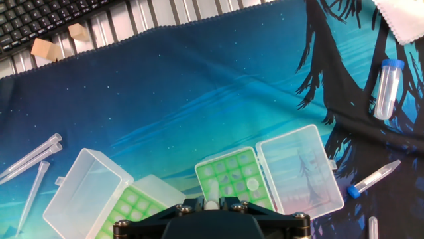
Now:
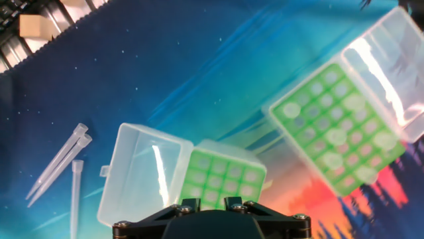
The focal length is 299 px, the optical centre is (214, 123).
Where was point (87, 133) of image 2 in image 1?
[59, 142]
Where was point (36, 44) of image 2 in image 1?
[42, 61]
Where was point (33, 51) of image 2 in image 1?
[38, 66]
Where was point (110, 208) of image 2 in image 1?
[55, 210]
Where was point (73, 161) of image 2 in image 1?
[42, 162]
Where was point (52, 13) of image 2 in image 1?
[62, 41]
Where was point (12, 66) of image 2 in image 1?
[18, 72]
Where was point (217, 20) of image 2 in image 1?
[188, 84]
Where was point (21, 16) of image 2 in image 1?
[36, 39]
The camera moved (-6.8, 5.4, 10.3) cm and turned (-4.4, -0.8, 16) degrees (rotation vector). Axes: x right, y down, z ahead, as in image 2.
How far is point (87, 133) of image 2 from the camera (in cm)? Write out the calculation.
Match in image 1: (59, 142)
Lens distortion: small
Corrected for the turn = (59, 142) rotated by (4.4, 0.8, -16) degrees = (73, 160)
Disparity in y = 160 − 133 = 27 px
Pixels from centre = 160 − 123 = 37 px
Depth = (focal length × move down − pixels from centre × move ahead) ÷ disparity = (299 × 5.4 − 37 × 10.3) ÷ 27 = (1614.6 − 381.1) ÷ 27 = 1233.5 ÷ 27 = 45.7 cm
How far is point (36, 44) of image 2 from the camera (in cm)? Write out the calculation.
Match in image 1: (42, 61)
Lens distortion: small
Corrected for the turn = (42, 61) rotated by (4.4, 0.8, -16) degrees = (32, 87)
Disparity in y = 87 − 44 = 43 px
Pixels from centre = 87 − 123 = -36 px
Depth = (focal length × move down − pixels from centre × move ahead) ÷ disparity = (299 × 5.4 − (-36) × 10.3) ÷ 43 = (1614.6 − (-370.8)) ÷ 43 = 1985.4 ÷ 43 = 46.2 cm
